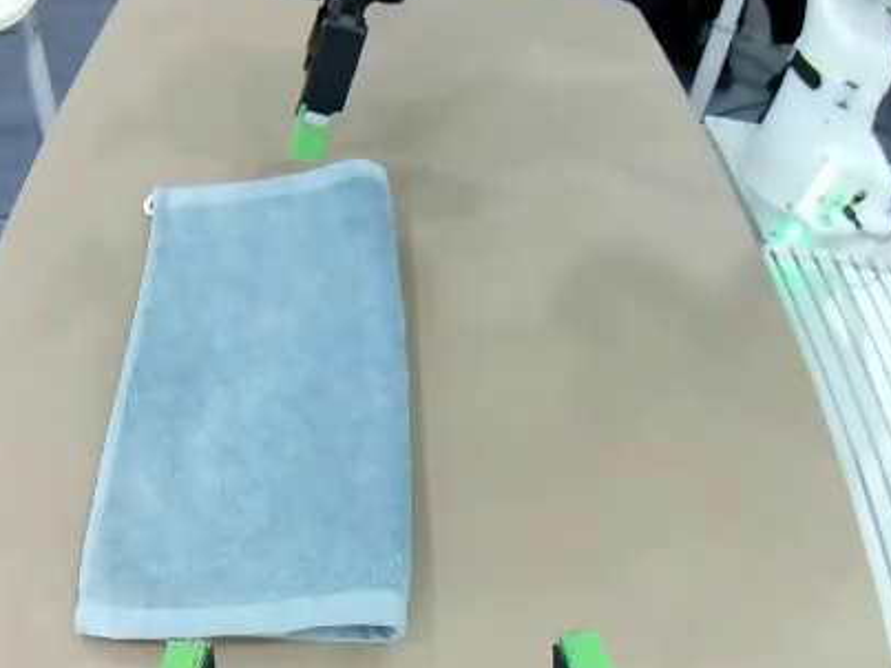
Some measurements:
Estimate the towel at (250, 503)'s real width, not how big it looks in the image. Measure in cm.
17.8 centimetres
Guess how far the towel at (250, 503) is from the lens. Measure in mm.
440 millimetres
